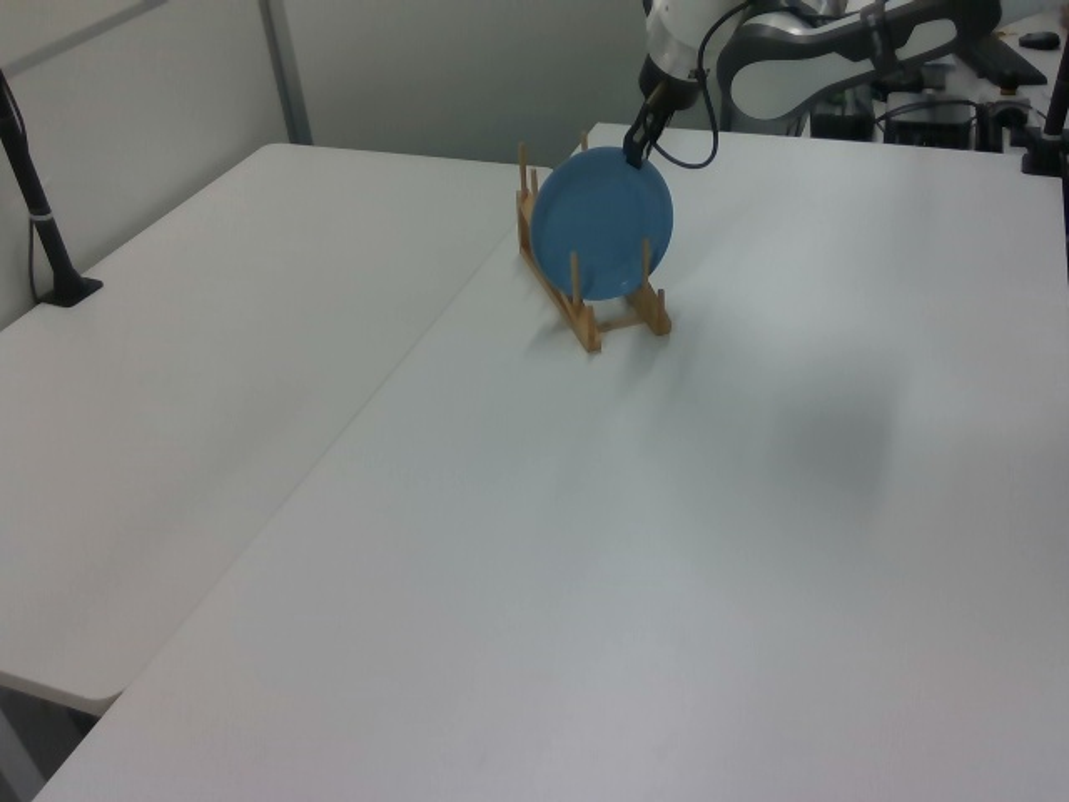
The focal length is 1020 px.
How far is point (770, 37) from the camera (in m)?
0.965
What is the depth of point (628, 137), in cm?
119.0
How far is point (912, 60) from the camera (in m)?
0.930
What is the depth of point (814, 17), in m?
0.988
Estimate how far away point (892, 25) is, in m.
0.909
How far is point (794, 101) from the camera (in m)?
0.985
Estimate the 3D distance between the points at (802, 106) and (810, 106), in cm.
0.9
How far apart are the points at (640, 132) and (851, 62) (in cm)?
29.8
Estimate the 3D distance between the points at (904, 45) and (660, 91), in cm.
30.0
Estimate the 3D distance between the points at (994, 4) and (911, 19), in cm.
6.8
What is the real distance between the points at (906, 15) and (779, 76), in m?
0.121
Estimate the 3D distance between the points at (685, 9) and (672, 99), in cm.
12.4
